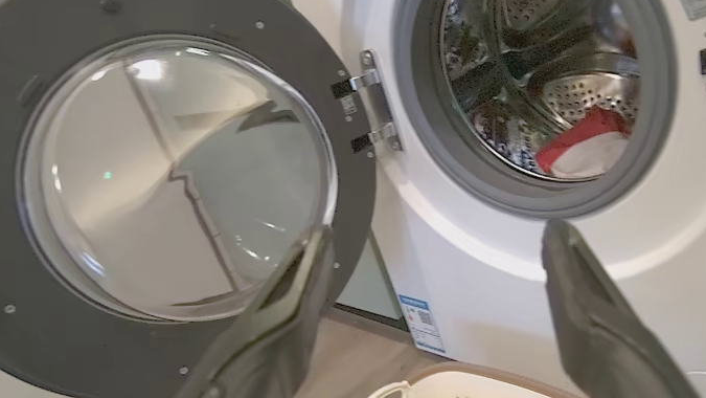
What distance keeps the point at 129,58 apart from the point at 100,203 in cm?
13.5

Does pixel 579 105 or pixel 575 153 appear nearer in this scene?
pixel 575 153

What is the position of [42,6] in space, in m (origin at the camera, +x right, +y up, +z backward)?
(-0.258, 0.161, -0.452)

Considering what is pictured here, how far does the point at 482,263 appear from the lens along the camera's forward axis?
66.8cm

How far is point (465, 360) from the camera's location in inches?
32.12

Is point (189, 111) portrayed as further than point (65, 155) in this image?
Yes

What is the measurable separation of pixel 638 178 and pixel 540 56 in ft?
1.296

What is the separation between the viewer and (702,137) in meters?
0.410

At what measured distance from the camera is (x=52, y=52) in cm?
46.3

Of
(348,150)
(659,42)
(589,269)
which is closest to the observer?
(589,269)

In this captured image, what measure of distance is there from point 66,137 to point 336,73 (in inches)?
11.04

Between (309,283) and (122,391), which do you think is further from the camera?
(122,391)

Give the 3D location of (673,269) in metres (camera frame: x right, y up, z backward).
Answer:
(0.320, -0.073, -0.476)

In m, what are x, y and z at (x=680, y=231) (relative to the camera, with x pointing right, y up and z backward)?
(0.322, -0.035, -0.465)

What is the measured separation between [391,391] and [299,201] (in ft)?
0.838

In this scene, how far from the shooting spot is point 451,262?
71.8 centimetres

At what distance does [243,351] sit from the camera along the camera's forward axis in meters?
0.081

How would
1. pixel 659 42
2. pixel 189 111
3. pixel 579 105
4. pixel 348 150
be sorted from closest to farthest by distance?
pixel 659 42 → pixel 189 111 → pixel 348 150 → pixel 579 105

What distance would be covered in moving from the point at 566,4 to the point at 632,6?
377 millimetres

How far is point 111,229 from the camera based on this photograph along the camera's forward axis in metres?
0.513

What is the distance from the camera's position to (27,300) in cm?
48.5

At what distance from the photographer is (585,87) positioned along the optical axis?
77.1 centimetres

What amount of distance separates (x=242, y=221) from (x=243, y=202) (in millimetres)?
21
